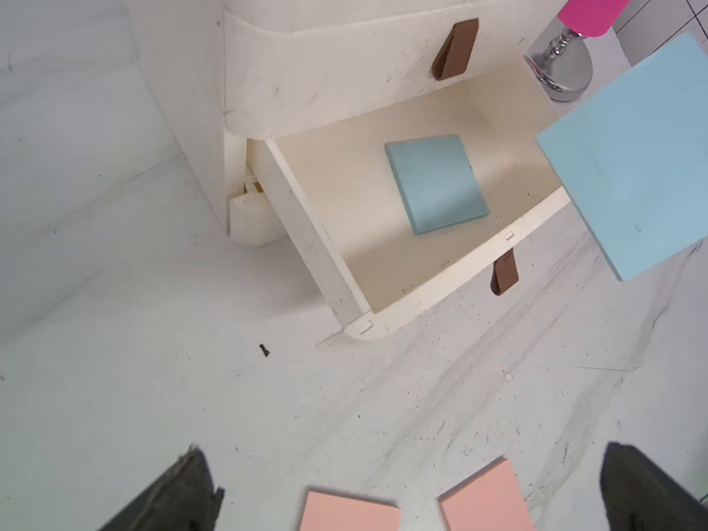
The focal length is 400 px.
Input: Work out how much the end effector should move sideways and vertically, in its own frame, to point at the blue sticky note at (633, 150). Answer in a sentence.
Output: Aligning the claw with the blue sticky note at (633, 150) in the gripper frame takes 100mm to the right and 41mm up.
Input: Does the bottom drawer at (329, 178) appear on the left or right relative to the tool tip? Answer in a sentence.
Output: From the hand's current position, the bottom drawer at (329, 178) is to the left.
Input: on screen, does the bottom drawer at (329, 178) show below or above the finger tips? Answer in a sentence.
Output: The bottom drawer at (329, 178) appears above the finger tips in the photo.
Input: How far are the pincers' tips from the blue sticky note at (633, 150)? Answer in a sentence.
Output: The blue sticky note at (633, 150) is located 151mm from the end effector's fingertips.
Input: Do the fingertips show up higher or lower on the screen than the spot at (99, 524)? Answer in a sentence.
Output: The fingertips are higher in the photo.
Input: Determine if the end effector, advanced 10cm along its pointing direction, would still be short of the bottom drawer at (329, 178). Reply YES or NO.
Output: YES
